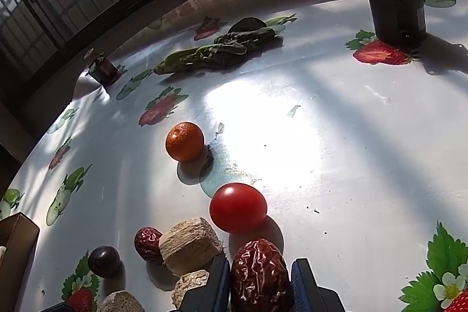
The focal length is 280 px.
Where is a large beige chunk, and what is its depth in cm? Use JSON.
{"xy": [189, 245], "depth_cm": 14.8}
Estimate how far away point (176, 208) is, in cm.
20.3
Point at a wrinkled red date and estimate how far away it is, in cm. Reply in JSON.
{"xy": [263, 300], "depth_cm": 10.7}
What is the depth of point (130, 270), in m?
0.184
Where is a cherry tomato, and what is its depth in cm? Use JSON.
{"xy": [238, 208], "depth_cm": 15.1}
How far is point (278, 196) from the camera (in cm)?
17.4
